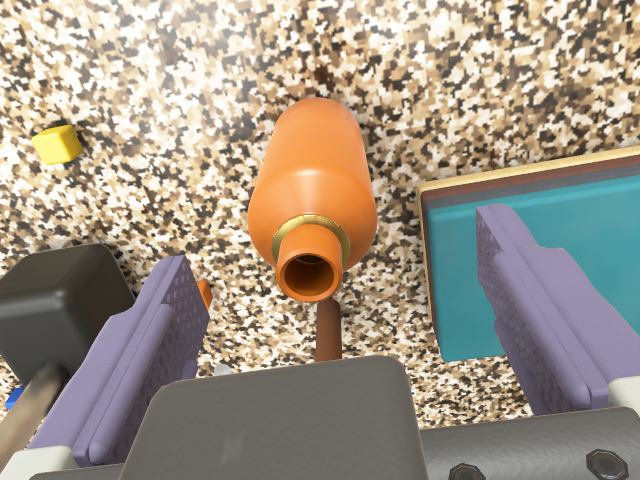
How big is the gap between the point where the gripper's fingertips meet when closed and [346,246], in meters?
0.009

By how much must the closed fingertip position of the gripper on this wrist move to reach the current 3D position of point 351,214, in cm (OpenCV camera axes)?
(0.6, -1.7, 0.1)

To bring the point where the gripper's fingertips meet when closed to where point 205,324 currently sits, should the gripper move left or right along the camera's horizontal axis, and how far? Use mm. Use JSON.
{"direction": "left", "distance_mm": 45}

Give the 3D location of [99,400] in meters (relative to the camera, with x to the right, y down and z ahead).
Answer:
(-0.049, 0.036, 0.103)

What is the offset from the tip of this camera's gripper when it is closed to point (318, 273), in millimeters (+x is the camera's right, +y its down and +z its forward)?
(-5, 2, -2)

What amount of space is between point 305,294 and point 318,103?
0.116 meters

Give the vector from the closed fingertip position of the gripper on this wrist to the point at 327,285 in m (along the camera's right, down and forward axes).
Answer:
(-0.002, 0.006, -0.011)

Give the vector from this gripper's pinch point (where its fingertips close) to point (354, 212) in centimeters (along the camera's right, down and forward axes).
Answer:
(0.7, -1.8, 0.1)

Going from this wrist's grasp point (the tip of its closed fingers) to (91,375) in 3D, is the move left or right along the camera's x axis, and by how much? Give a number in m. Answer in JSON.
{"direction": "left", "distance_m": 0.058}

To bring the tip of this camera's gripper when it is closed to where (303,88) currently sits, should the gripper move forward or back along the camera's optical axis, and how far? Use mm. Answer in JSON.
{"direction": "forward", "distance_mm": 81}

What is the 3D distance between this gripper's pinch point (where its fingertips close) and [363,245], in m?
0.016

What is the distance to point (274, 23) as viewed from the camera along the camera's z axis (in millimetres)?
224

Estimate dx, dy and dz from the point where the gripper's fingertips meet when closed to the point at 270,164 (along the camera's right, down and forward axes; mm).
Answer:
(-23, -37, 15)

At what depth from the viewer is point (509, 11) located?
220mm

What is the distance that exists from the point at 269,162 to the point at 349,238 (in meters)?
0.044

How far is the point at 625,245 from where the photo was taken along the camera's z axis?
23.2cm

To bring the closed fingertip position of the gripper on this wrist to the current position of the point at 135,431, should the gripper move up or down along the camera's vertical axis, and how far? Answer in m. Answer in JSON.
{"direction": "down", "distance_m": 0.036}

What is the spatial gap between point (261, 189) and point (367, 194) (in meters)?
0.037

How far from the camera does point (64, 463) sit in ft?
0.294

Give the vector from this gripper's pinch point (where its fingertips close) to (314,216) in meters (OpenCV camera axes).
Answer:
(-0.006, -0.016, -0.009)
